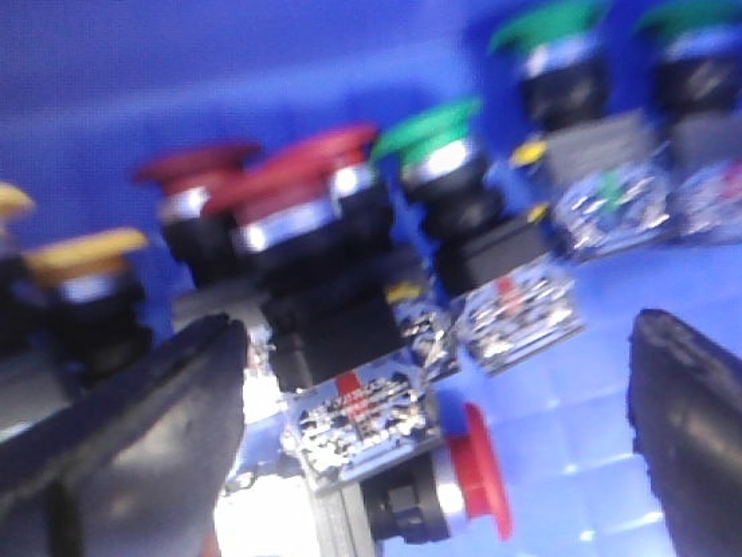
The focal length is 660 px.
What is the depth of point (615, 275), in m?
0.22
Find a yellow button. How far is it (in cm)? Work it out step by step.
Position in the image: (75, 258)
Edge pixels: (83, 236), (92, 274)
Size in the image = √((92 - 83)² + (274 - 236)²) = 39 px
True size ≈ 1.0 cm
Depth = focal length × true size / size in the image = 660 × 1.0 / 39 = 16.9 cm
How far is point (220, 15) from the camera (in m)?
0.17
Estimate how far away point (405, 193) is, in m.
0.20
